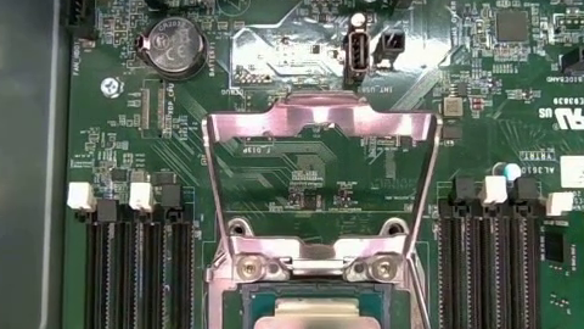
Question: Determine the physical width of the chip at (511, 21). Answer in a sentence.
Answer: The chip at (511, 21) measures 1.2 centimetres across.

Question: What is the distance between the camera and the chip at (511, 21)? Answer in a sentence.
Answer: The estimated depth of the chip at (511, 21) from the camera is 17.5 centimetres.

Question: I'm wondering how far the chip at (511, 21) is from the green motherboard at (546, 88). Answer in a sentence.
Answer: The segment joining the green motherboard at (546, 88) and the chip at (511, 21) has a length of 2.8 centimetres.

